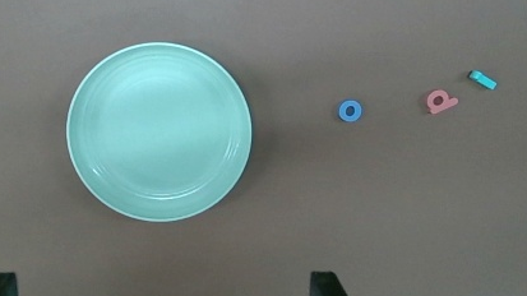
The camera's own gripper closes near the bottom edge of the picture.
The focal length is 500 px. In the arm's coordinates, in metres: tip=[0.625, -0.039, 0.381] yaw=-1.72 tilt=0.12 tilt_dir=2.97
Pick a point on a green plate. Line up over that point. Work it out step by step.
Green plate: at (160, 123)
Going straight down, the gripper lands at: (187, 82)
Error right in the picture ≈ -0.031 m
Error up in the picture ≈ -0.046 m
Picture right, in the arm's axes = (cos(yaw), sin(yaw)) = (cos(-1.72), sin(-1.72)) = (-0.149, -0.989)
Picture up, in the arm's axes = (-sin(yaw), cos(yaw)) = (0.989, -0.149)
Move = error right * picture right + error up * picture up = -0.031 * (-0.149, -0.989) + (-0.046) * (0.989, -0.149) = (-0.041, 0.038) m
Target = tip + move = (0.625, -0.039) + (-0.041, 0.038) = (0.584, -0.001) m
Distance to move = sqrt((-0.041)^2 + 0.038^2) = 0.056 m
Already lined up (within 0.02 m)? 0.056 >= 0.02, so no
